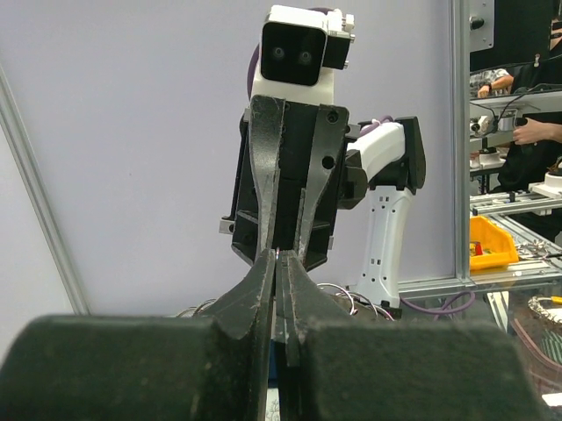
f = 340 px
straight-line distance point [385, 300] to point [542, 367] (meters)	0.31
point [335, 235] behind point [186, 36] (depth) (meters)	0.12
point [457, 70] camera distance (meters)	0.70
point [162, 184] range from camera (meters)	0.84
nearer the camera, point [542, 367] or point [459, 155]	point [542, 367]
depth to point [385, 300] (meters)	0.53
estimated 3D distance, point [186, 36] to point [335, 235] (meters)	0.56
